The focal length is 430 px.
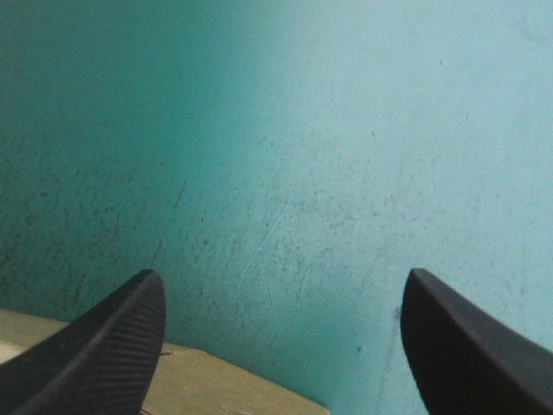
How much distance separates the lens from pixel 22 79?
0.409 m

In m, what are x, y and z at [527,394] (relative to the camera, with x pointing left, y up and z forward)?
(-0.038, -0.031, 0.065)

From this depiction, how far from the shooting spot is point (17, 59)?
1.369ft

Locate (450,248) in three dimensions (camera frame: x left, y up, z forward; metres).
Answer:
(-0.133, -0.046, 0.325)

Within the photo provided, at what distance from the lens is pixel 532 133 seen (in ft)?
1.130

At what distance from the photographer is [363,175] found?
0.348 meters

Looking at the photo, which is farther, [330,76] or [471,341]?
[330,76]

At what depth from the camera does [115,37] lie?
414 millimetres

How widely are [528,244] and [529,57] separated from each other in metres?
0.160

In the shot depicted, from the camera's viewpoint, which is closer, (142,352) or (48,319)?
(142,352)

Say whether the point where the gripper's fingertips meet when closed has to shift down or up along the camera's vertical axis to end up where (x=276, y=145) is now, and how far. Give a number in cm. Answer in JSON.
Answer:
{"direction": "up", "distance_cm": 6.8}

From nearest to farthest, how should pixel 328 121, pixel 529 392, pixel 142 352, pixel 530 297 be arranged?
pixel 529 392 → pixel 142 352 → pixel 530 297 → pixel 328 121

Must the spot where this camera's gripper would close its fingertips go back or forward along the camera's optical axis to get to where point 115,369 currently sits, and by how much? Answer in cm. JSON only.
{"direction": "back", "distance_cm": 3.2}

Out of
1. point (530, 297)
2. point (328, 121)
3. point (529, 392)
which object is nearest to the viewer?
point (529, 392)

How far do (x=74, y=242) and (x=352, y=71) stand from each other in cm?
27.8

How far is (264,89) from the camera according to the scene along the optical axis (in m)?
0.382

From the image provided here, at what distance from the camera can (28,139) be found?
0.390 meters

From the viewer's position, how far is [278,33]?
39.8cm

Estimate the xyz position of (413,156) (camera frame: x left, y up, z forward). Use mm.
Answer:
(-112, 25, 349)

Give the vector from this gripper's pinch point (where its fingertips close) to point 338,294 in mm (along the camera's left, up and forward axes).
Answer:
(-46, -49, 202)

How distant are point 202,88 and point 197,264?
0.158 m

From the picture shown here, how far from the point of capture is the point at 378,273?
0.325m

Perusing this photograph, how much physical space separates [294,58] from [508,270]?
0.807 feet

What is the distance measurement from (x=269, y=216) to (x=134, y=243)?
113 mm

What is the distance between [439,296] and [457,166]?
0.268 metres

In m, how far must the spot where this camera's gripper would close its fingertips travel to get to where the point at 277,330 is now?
0.213

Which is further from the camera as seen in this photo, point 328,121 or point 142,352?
point 328,121
